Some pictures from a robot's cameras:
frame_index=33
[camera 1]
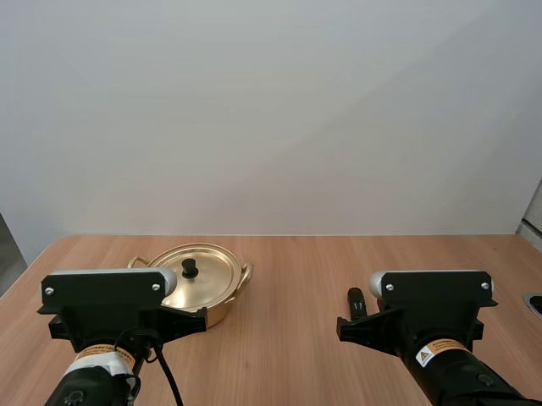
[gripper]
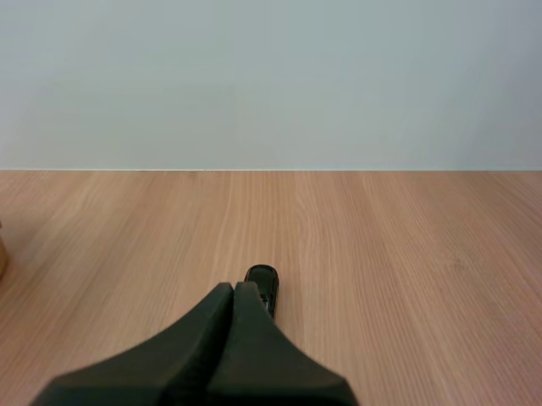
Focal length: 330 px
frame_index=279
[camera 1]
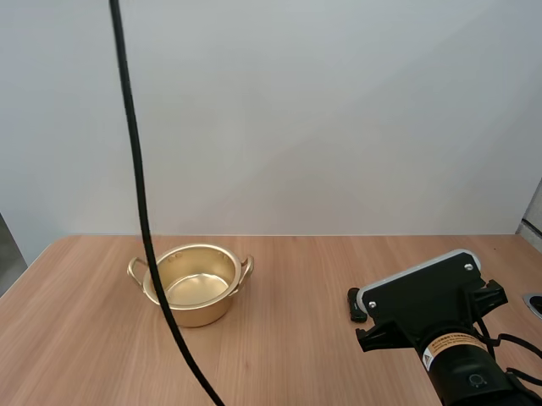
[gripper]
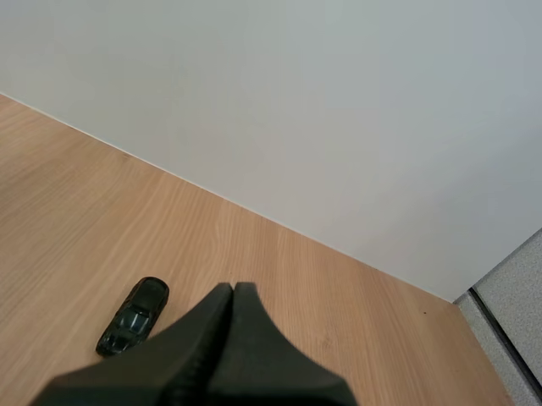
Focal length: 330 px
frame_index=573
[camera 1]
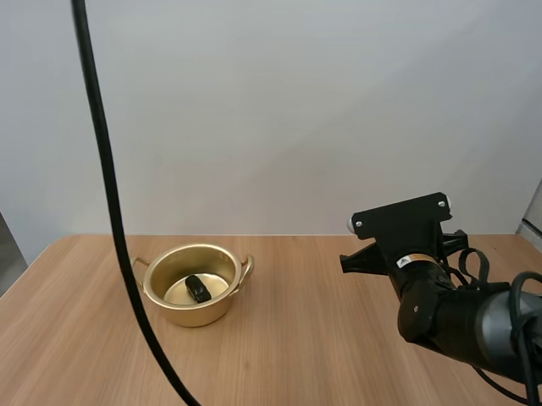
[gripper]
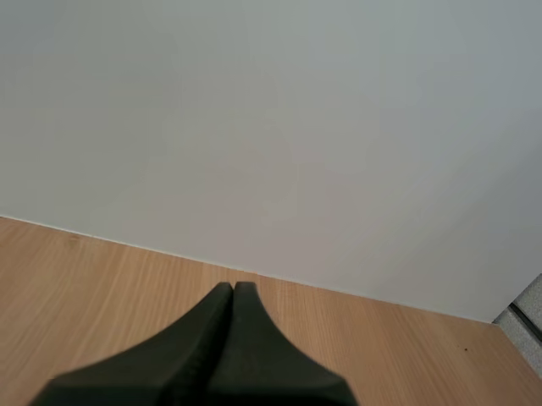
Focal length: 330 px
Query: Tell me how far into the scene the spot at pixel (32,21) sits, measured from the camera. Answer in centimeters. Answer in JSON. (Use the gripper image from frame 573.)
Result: {"result_cm": 23.2}
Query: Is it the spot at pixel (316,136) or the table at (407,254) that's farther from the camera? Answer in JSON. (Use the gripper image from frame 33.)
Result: {"result": "spot at pixel (316,136)"}
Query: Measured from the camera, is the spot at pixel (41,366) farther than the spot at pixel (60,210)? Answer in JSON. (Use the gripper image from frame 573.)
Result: {"result": false}
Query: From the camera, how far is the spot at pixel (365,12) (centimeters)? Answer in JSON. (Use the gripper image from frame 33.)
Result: {"result_cm": 32.6}
